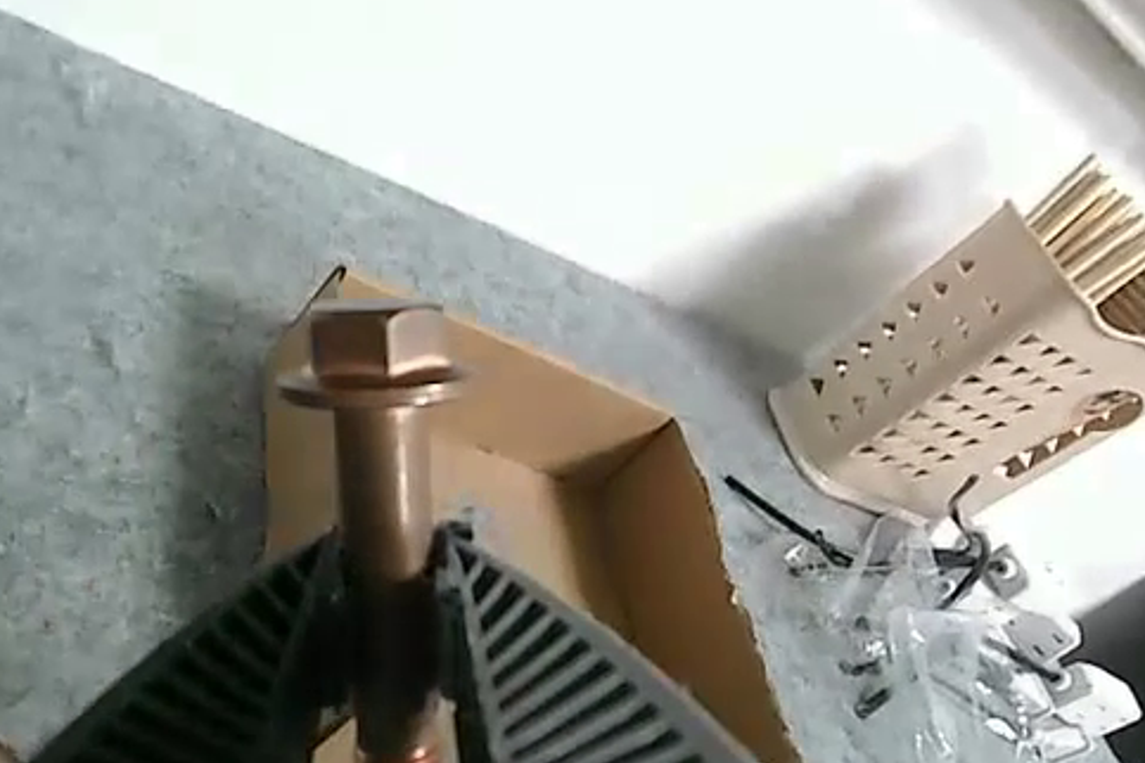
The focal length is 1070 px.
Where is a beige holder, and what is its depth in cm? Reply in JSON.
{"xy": [992, 370], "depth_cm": 49.3}
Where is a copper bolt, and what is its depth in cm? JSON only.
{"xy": [385, 626], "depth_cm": 11.2}
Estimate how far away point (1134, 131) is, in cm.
57.4
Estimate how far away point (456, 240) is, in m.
0.50
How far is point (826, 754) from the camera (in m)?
0.42
